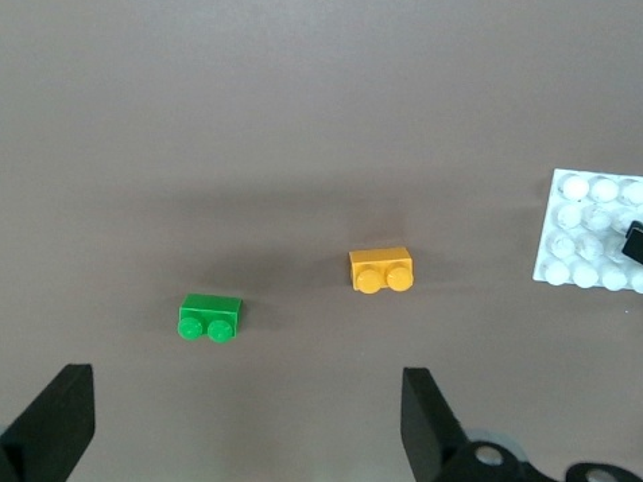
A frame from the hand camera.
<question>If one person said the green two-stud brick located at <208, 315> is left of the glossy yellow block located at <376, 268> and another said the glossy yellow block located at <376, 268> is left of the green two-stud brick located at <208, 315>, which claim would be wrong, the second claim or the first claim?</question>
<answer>the second claim</answer>
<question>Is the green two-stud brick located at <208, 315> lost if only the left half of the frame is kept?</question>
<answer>no</answer>
